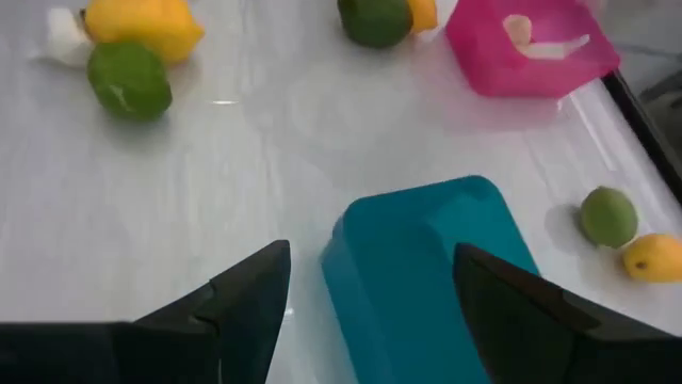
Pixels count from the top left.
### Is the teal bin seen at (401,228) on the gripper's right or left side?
The answer is right.

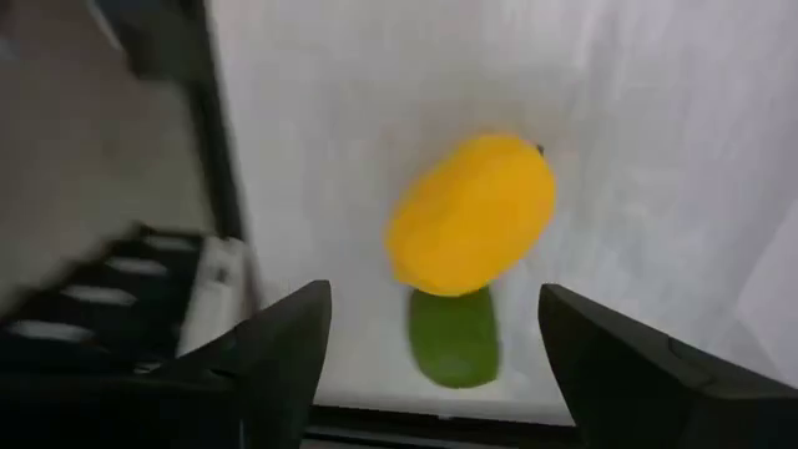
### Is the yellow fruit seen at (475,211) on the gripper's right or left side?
The answer is right.

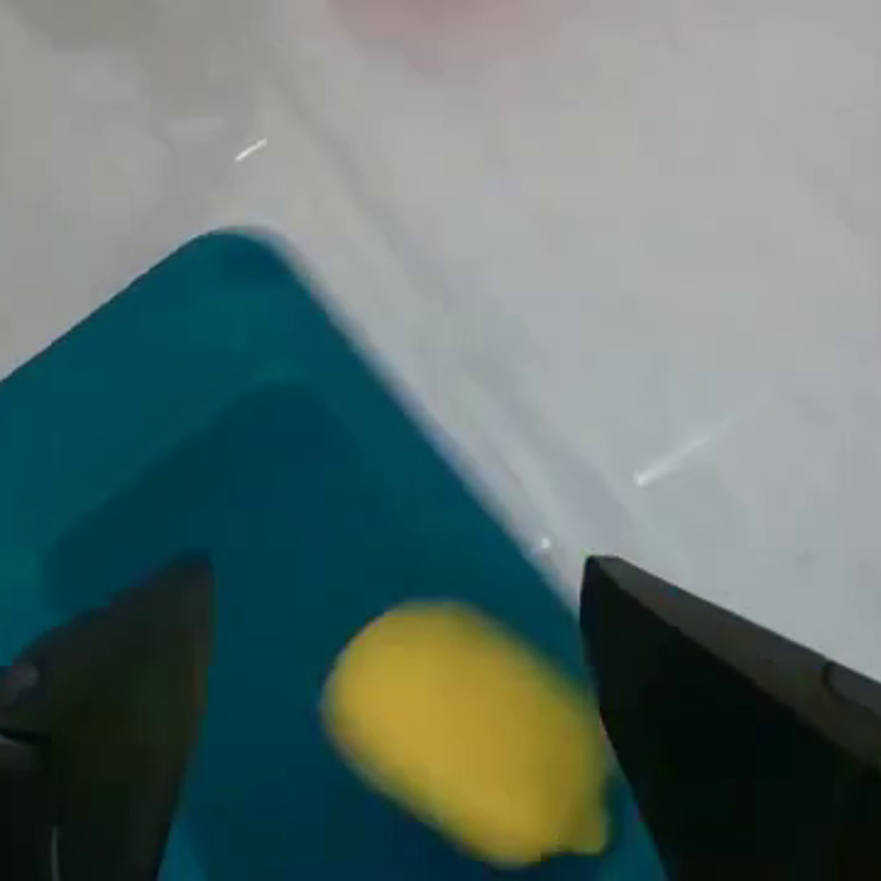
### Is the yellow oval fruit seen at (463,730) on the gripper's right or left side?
The answer is right.

